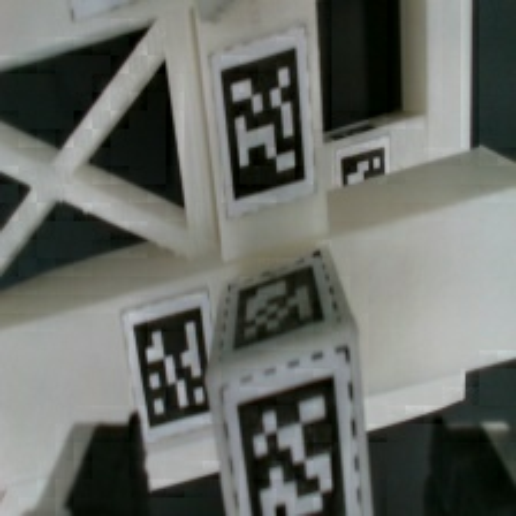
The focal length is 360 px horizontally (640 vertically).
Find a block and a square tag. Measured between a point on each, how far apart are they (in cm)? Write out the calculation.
Block: pixel (284, 374), depth ≈ 7.6 cm
Square tag: pixel (169, 342), depth ≈ 11.1 cm
Difference across the image ≈ 3.3 cm
Depth difference = 11.1 - 7.6 = 3.5 cm
Straight-line distance = √(difference across the image² + depth difference²) = √(3.3² + 3.5²) = 4.8 cm
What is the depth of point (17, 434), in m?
0.114
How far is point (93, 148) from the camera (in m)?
0.111
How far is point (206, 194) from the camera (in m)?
0.112
